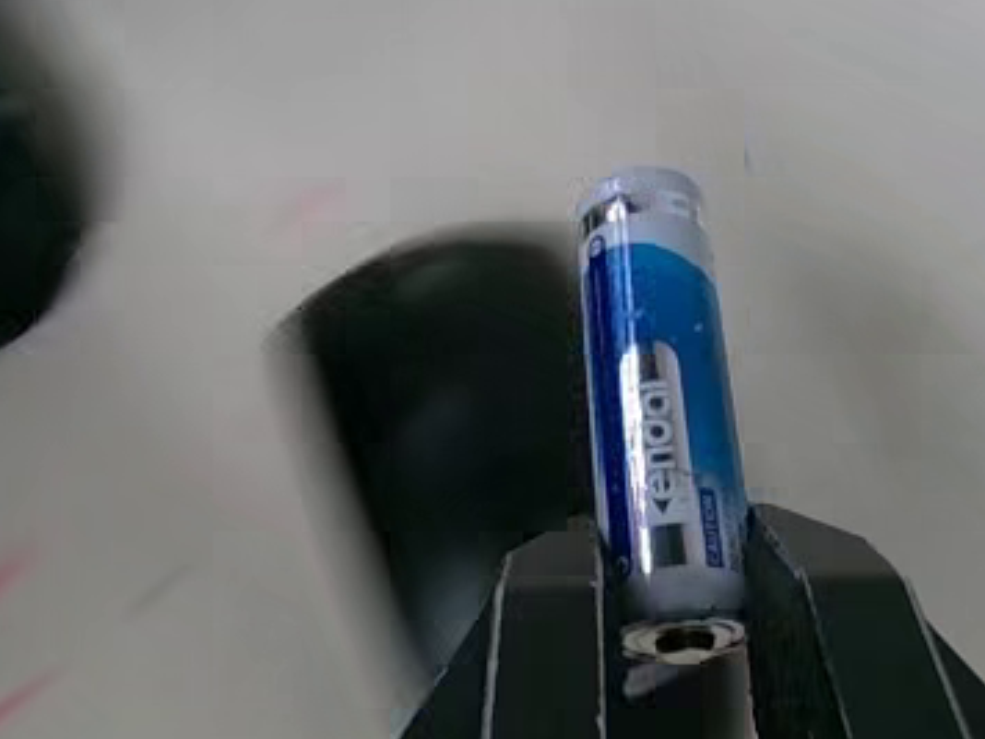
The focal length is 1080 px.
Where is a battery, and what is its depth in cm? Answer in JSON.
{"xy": [668, 485], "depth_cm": 9.9}
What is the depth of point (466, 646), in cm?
7.4
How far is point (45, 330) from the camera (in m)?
0.199
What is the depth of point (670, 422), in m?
0.103
